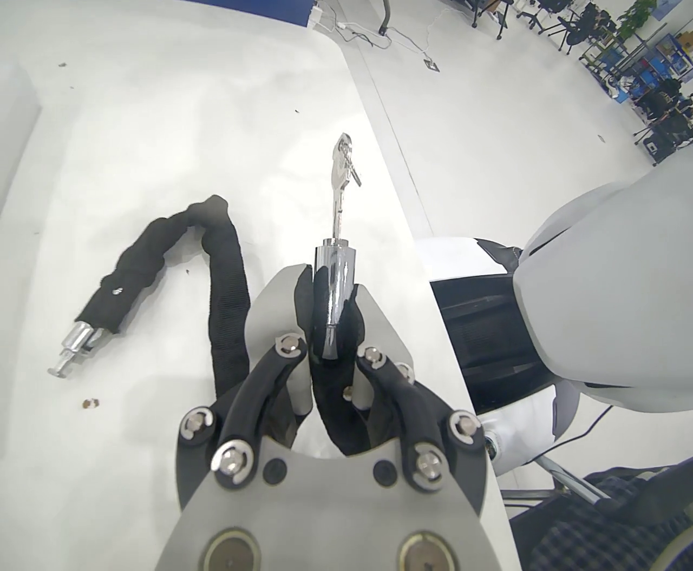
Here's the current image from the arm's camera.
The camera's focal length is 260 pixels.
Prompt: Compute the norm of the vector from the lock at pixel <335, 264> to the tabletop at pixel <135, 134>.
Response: I'd say 26.0 centimeters.

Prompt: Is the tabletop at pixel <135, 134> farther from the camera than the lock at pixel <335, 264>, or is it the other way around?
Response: Looks like the tabletop.

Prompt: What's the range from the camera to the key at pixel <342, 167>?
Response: Around 12.7 centimeters.

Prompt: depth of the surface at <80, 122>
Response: Close to 21.9 centimeters.

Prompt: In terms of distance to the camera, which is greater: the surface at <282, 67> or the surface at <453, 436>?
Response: The surface at <282, 67>.

